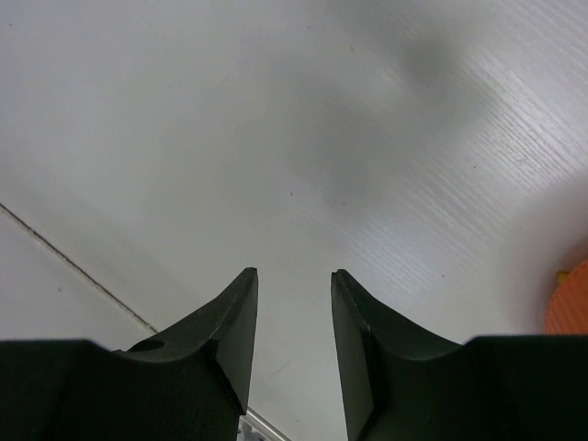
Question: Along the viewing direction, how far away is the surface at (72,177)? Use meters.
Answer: I'd estimate 0.340 meters.

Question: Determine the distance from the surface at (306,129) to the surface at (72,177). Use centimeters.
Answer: My estimate is 23.9 centimeters.

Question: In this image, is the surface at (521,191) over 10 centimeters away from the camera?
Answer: yes

